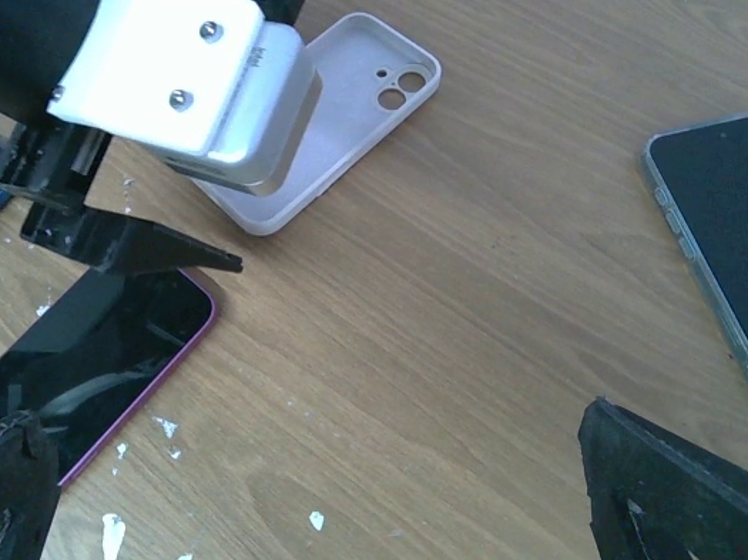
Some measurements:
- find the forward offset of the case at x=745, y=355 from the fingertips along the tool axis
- Estimated 13.2 cm.
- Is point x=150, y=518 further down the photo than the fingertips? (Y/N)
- Y.
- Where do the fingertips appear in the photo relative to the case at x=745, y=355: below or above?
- In the photo, the fingertips are below the case at x=745, y=355.
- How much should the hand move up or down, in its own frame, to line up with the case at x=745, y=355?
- It's 8.2 cm down.
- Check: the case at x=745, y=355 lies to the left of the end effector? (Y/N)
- N
